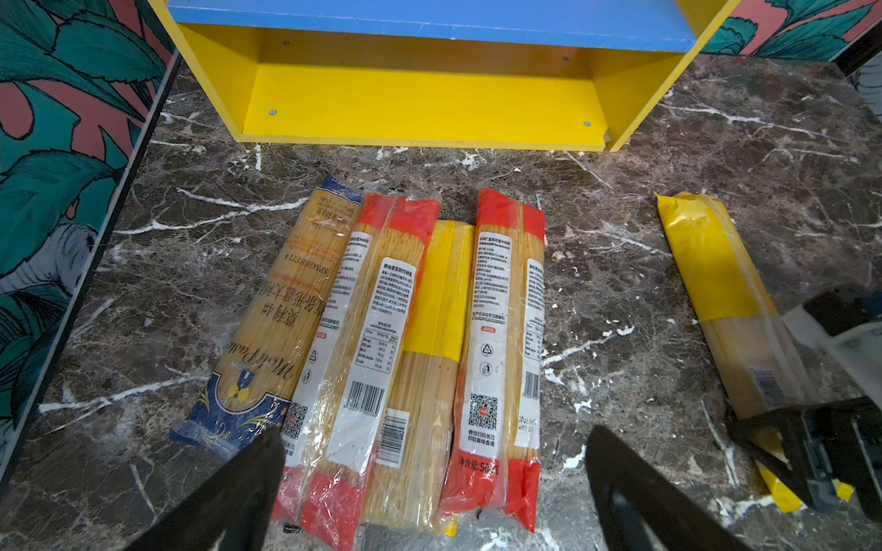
* **approach-axis distance from the jaw tips to the blue-ended packet (cm):** 17
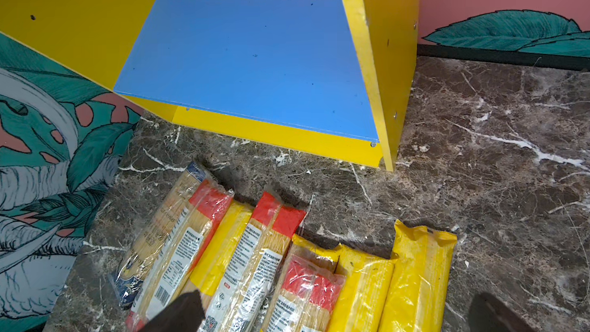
* **approach-axis distance from the jaw tips to the pasta packages at pixel [268, 279] (cm):** 24
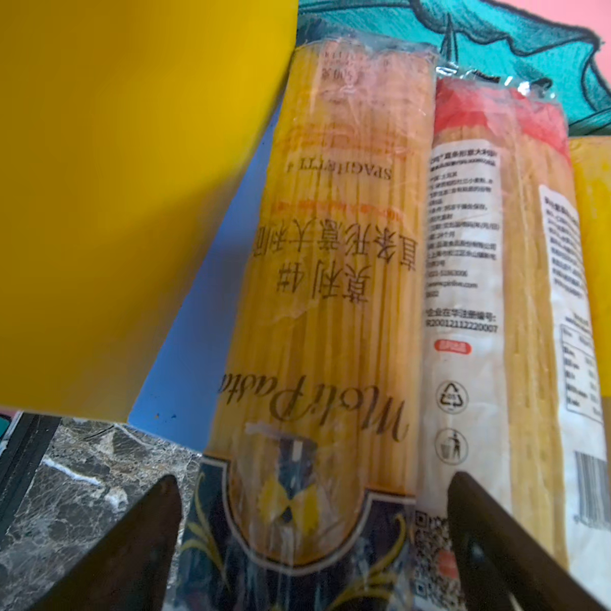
* **approach-axis distance from the jaw tips to the red-ended packet at pixel [511, 265] (cm):** 6
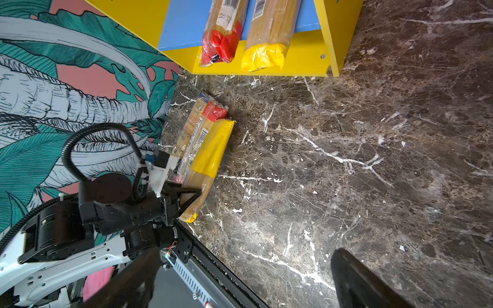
* **approach-axis distance from the jaw tips to the red-ended packet (cm):** 43
